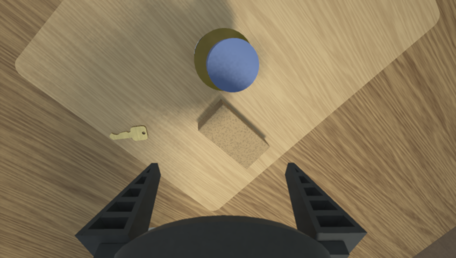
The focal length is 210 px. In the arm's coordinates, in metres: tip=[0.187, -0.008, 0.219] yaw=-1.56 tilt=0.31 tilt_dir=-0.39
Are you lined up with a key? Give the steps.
Key: pixel (133, 134)
Spot straight below the gripper: (207, 101)
Offset right in the image ≈ -0.091 m
Offset up in the image ≈ -0.036 m
Image right, in the arm's axes = (cos(yaw), sin(yaw)) = (cos(-1.56), sin(-1.56)) = (0.011, -1.000)
Image up, in the arm's axes = (-sin(yaw), cos(yaw)) = (1.000, 0.011)
Move = offset right × image right + offset up × image up = -0.091 × (0.011, -1.000) + (-0.036) × (1.000, 0.011) = (-0.037, 0.091) m
New position = tip + move = (0.187, -0.008) + (-0.037, 0.091) = (0.150, 0.083) m
Distance to move = √((-0.037)² + 0.091²) = 0.098 m
Lined up (within 0.02 m)? 0.098 ≥ 0.02, so no
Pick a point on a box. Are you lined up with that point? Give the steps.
Box: pixel (233, 134)
Spot straight below the gripper: (207, 101)
Offset right in the image ≈ 0.028 m
Offset up in the image ≈ -0.034 m
Image right, in the arm's axes = (cos(yaw), sin(yaw)) = (cos(-1.56), sin(-1.56)) = (0.011, -1.000)
Image up, in the arm's axes = (-sin(yaw), cos(yaw)) = (1.000, 0.011)
Move = offset right × image right + offset up × image up = 0.028 × (0.011, -1.000) + (-0.034) × (1.000, 0.011) = (-0.034, -0.028) m
New position = tip + move = (0.187, -0.008) + (-0.034, -0.028) = (0.153, -0.036) m
Distance to move = √((-0.034)² + (-0.028)²) = 0.044 m
Lined up (within 0.02 m)? 0.044 ≥ 0.02, so no
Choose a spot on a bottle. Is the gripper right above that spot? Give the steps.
Bottle: pixel (226, 61)
Spot straight below the gripper: (207, 101)
Offset right in the image ≈ 0.005 m
Offset up in the image ≈ 0.057 m
Image right, in the arm's axes = (cos(yaw), sin(yaw)) = (cos(-1.56), sin(-1.56)) = (0.011, -1.000)
Image up, in the arm's axes = (-sin(yaw), cos(yaw)) = (1.000, 0.011)
Move = offset right × image right + offset up × image up = 0.005 × (0.011, -1.000) + 0.057 × (1.000, 0.011) = (0.057, -0.004) m
New position = tip + move = (0.187, -0.008) + (0.057, -0.004) = (0.244, -0.012) m
Distance to move = √(0.057² + (-0.004)²) = 0.057 m
Lined up (within 0.02 m)? 0.057 ≥ 0.02, so no
